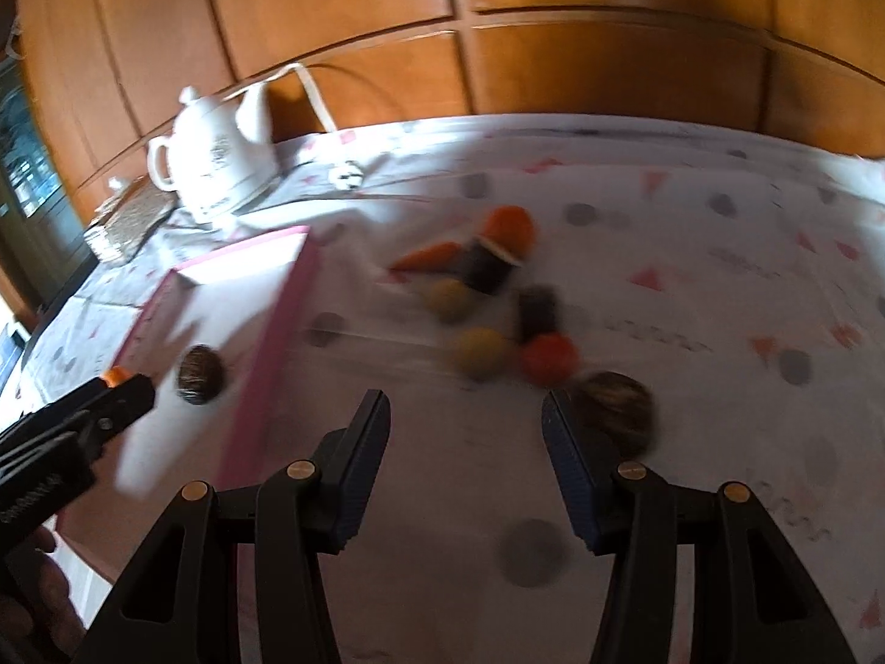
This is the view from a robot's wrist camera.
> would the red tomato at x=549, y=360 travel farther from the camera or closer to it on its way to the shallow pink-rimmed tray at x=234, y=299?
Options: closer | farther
farther
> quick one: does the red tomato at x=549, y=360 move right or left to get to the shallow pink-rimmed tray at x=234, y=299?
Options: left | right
left
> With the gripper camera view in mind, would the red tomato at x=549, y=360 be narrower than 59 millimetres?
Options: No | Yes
Yes
